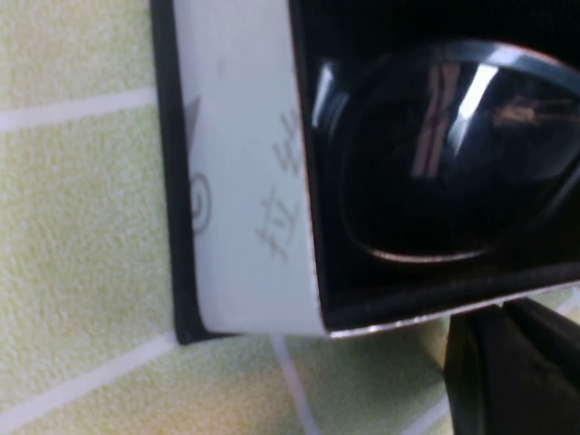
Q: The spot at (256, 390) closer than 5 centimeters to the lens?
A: No
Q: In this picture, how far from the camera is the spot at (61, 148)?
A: 9.1 centimeters
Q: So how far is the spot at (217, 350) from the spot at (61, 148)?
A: 4.4 centimeters
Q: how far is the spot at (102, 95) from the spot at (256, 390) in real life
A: 6.0 centimeters
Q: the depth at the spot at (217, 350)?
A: 10.0 centimeters
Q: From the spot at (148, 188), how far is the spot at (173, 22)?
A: 3.0 centimeters
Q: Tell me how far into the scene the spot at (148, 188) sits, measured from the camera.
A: 9.8 centimeters
